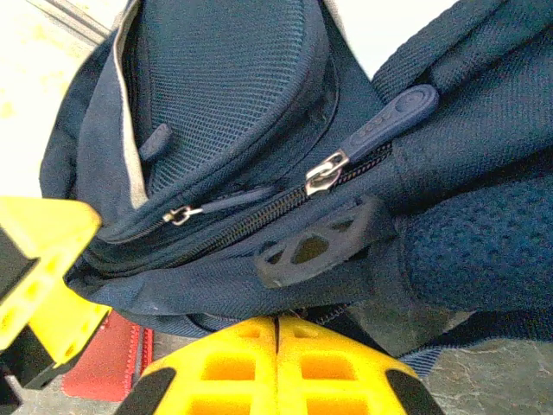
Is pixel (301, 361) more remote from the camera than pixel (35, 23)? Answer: nope
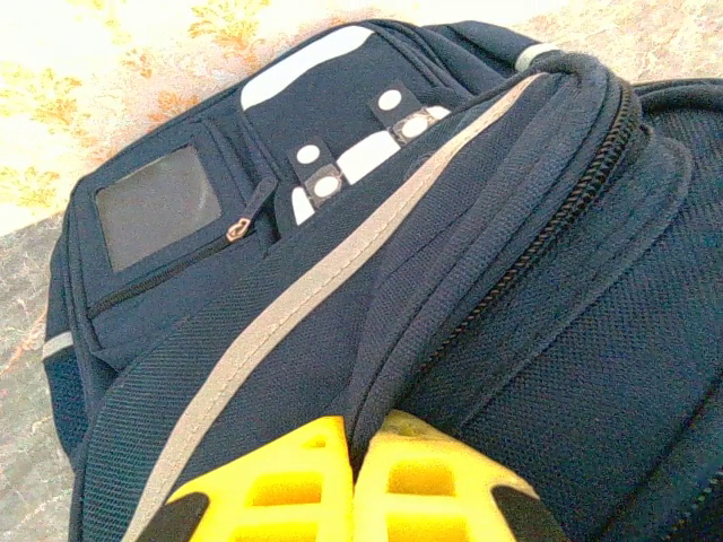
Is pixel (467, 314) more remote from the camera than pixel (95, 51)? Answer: nope
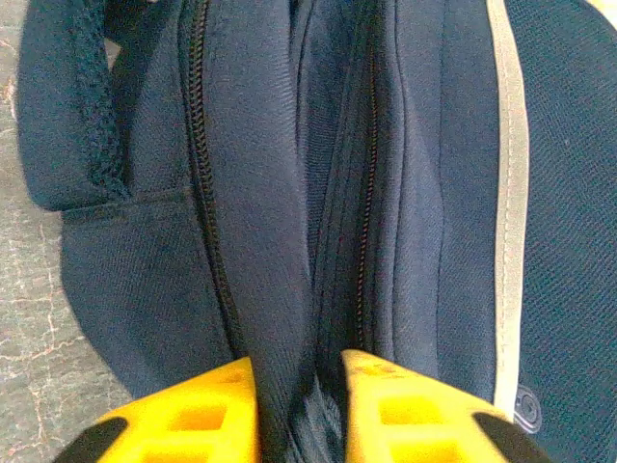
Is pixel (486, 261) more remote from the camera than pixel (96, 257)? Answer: yep
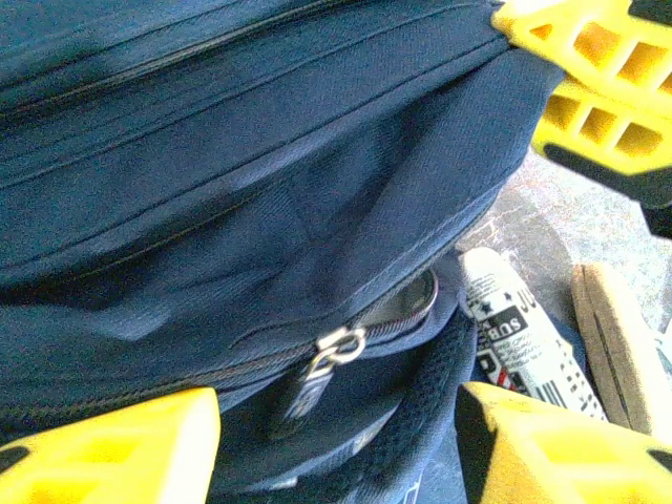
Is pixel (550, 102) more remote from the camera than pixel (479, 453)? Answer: yep
